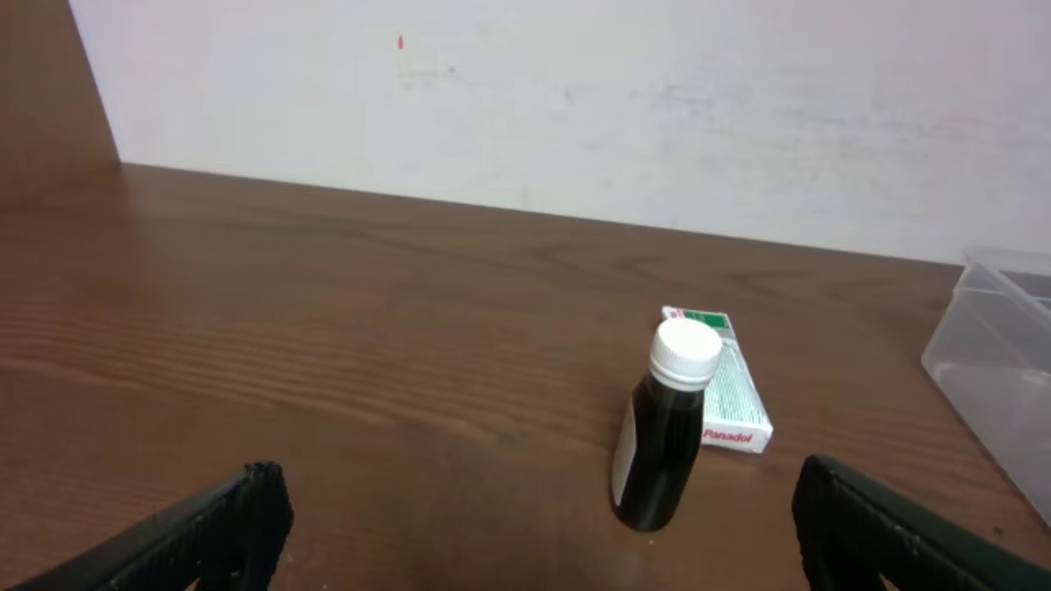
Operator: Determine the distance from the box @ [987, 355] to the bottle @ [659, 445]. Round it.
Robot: Close to 28cm.
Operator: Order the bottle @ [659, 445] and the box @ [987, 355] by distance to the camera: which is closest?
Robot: The bottle is nearer the lens.
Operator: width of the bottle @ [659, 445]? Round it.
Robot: I'd put it at 4cm.
